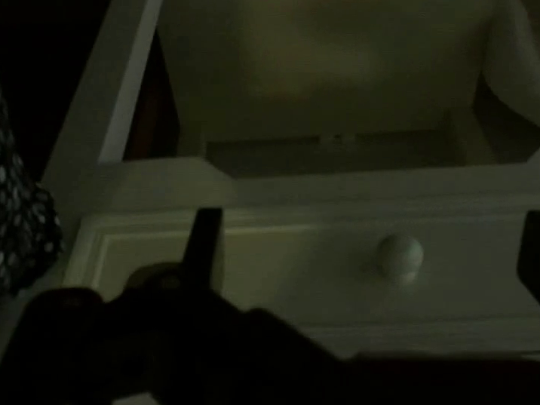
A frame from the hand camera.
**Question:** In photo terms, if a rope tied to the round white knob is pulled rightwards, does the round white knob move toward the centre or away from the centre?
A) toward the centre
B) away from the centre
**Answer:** B)

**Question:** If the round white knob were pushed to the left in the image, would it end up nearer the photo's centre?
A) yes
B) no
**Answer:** A)

